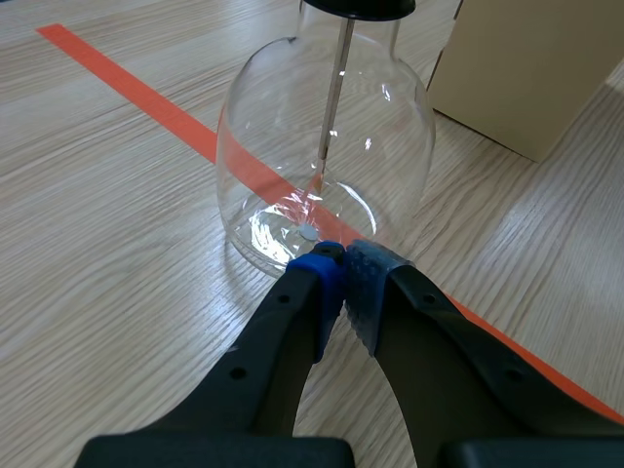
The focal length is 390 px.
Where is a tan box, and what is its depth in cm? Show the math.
Pixel: (523, 63)
Edges: (456, 16), (596, 90)
Span in pixels = sqrt((596 - 456)**2 + (90 - 16)**2) = 158 px
Real span ~ 9.6 cm
Distance = focal length * real span / span in pixels = 390 * 9.6 / 158 = 23.7 cm
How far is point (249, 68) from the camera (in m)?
0.141
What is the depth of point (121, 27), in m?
0.326
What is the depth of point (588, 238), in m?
0.228
